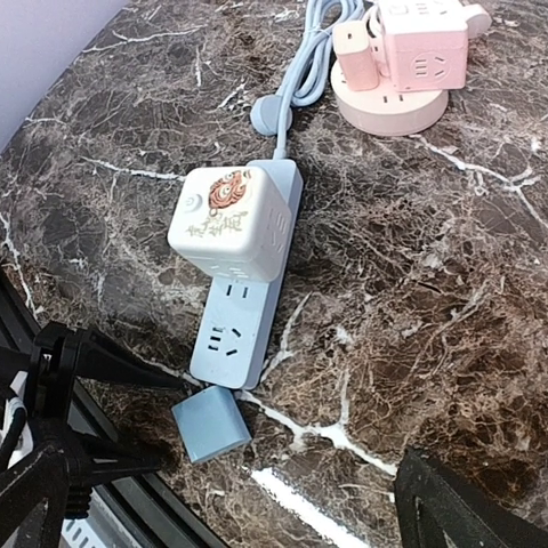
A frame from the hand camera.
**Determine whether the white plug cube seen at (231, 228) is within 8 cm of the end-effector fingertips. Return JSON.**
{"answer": false}

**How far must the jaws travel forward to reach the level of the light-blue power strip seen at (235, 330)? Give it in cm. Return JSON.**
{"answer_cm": 15.6}

